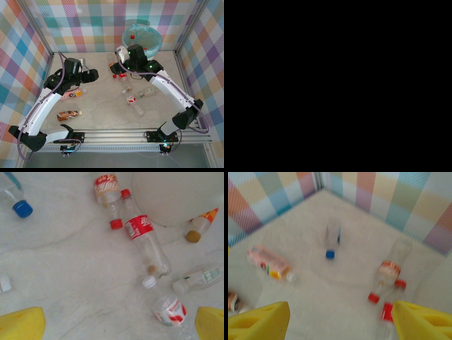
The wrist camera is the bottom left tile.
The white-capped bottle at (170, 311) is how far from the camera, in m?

Approx. 0.389 metres.

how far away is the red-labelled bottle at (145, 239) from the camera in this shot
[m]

Approx. 0.423 metres.

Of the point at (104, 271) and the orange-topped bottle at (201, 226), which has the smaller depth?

The point at (104, 271).

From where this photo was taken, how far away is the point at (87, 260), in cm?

Approx. 40.4 centimetres.

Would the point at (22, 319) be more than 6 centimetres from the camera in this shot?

Yes.

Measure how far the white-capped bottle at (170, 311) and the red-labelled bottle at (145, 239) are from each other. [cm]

Approx. 17.6 centimetres.

